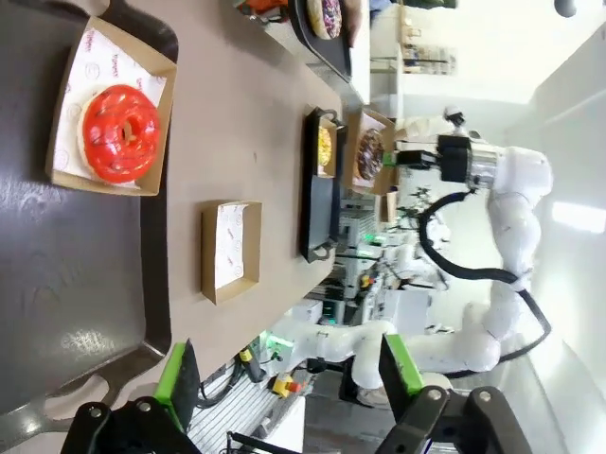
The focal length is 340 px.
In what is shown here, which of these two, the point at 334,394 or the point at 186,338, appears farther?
the point at 334,394

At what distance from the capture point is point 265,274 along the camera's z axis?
69.8cm

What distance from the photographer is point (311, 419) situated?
12.560 feet

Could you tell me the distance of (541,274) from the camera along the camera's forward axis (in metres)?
3.301

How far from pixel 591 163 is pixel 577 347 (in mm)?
1674

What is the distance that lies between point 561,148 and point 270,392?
3.728 m

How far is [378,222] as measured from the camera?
2735 millimetres

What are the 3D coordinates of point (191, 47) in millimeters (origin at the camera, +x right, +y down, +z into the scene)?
(-141, -249, 399)

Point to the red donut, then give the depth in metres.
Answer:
(119, 132), 0.268 metres

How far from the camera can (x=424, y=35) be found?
3981mm

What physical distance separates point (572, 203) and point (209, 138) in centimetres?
361.0

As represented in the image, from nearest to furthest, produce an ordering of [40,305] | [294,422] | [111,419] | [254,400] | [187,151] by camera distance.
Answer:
[111,419] < [40,305] < [187,151] < [254,400] < [294,422]

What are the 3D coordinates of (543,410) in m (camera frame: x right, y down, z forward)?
(2.508, 1.802, 2.501)

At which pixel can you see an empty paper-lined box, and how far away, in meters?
(229, 250), 0.548 meters

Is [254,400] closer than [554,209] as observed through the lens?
Yes

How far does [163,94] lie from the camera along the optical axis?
0.331 m

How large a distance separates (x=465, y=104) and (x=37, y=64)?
16.333 feet

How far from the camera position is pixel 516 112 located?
12.634ft

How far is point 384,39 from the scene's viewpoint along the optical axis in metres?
3.991
